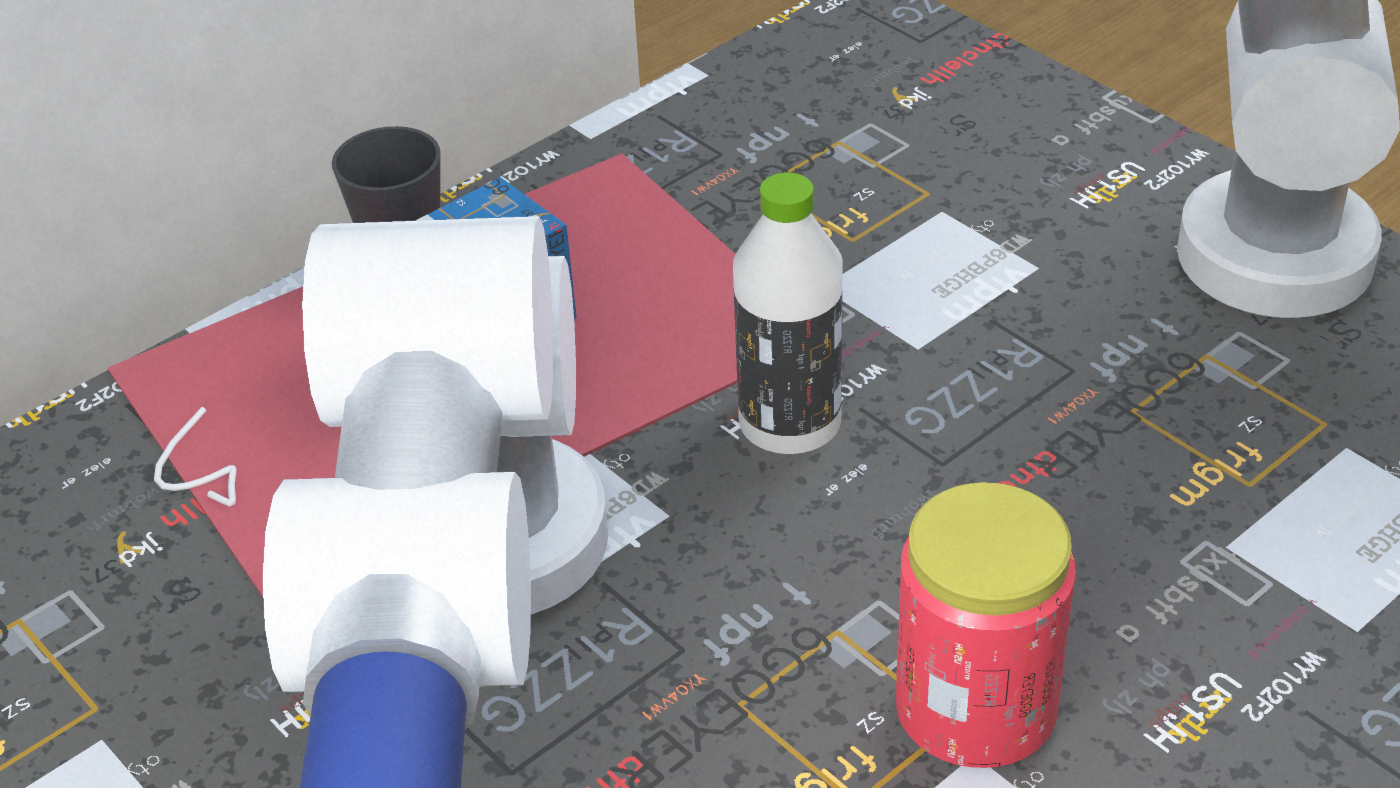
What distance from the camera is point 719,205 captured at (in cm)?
141.0

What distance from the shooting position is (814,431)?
121.3 cm

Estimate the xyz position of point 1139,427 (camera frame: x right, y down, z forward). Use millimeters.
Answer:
(270, 21, 1226)

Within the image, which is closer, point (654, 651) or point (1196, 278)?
point (654, 651)

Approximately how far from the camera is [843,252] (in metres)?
1.365

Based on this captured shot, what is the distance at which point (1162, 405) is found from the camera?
4.068 ft

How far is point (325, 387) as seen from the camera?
0.906 meters

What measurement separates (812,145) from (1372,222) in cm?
39.5

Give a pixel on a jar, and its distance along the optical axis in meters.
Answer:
[983,624], 0.963 meters

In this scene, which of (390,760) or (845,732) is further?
(845,732)

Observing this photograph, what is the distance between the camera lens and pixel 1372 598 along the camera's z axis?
1.117 meters

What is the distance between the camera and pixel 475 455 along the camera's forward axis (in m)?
0.892

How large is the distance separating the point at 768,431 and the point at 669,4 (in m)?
1.916

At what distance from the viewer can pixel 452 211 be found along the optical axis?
1281mm

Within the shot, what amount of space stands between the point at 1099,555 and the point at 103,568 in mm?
582

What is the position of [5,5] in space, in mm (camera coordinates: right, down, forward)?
(-520, -291, 1495)

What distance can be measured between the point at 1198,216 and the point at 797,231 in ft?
1.104

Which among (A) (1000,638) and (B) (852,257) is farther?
(B) (852,257)
